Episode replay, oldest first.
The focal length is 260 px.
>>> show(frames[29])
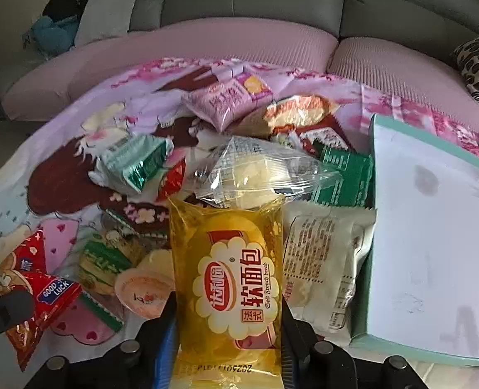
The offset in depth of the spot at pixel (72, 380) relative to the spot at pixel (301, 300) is -3.2 in.
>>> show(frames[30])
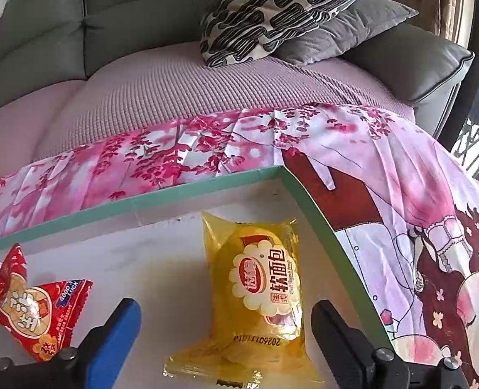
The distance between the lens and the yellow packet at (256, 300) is 4.0 in.
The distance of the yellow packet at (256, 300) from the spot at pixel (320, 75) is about 18.0 in.
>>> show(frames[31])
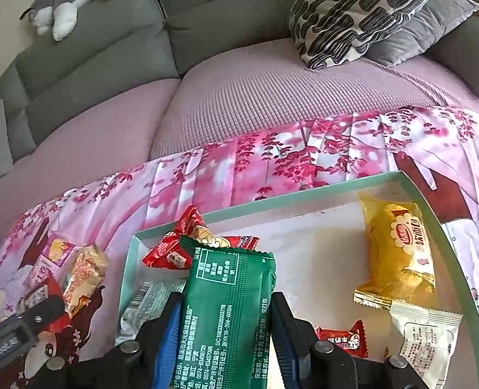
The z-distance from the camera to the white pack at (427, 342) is 4.4 in.
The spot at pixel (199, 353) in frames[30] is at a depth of 3.7 in.
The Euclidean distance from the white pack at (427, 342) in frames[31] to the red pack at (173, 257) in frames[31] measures 7.9 in.
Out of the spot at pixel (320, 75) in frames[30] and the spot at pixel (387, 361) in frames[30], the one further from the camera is the spot at pixel (320, 75) in frames[30].
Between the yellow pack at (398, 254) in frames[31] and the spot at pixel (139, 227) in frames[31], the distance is 11.0 in.
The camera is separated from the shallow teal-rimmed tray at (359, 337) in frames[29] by 4.3 in.
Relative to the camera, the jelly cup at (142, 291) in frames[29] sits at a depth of 5.3 in.
